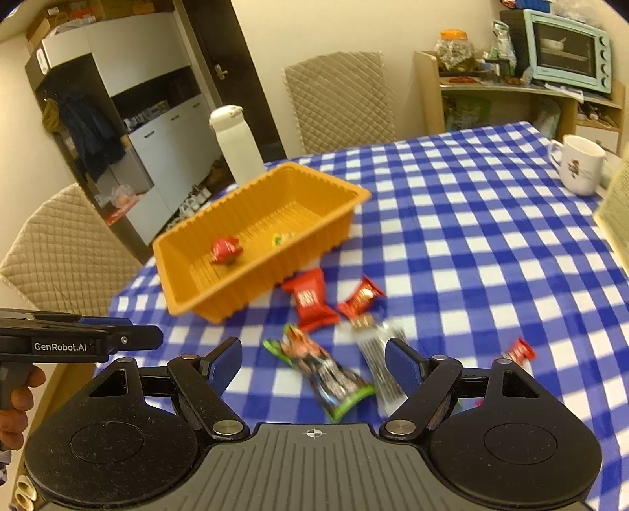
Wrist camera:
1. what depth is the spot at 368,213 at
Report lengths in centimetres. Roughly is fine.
Around 43 cm.
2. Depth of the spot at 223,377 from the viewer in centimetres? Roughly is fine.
Around 10 cm.
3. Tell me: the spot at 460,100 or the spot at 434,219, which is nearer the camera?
The spot at 434,219.
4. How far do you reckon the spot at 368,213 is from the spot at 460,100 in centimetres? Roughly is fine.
Around 112 cm.
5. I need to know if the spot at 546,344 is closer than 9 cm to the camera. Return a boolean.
False
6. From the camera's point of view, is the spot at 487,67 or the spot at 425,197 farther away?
The spot at 487,67.
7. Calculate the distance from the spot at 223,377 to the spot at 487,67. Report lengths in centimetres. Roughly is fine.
Around 119 cm.
